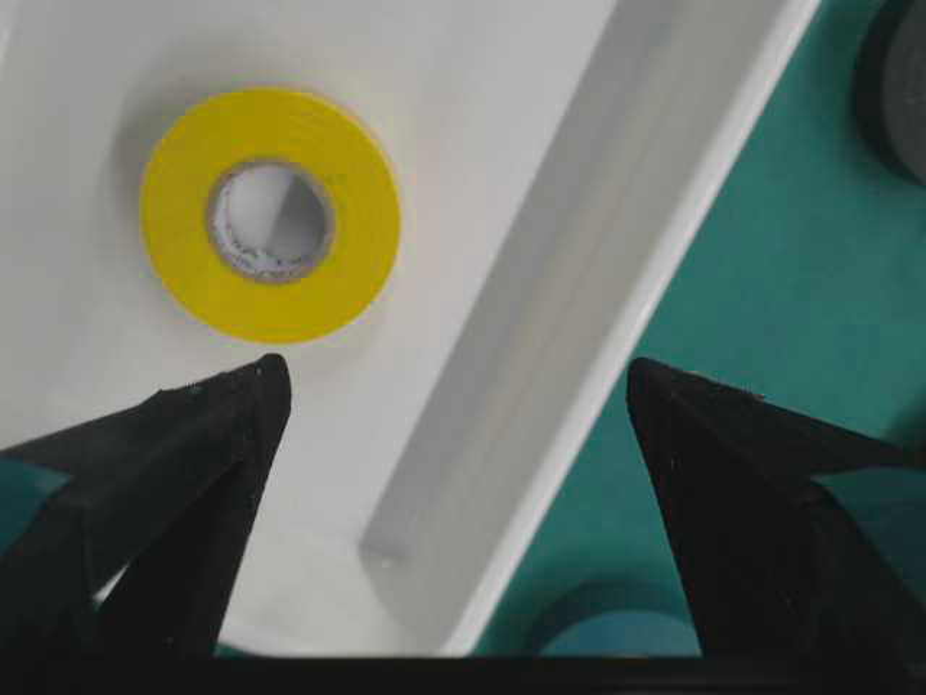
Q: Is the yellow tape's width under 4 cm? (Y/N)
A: N.
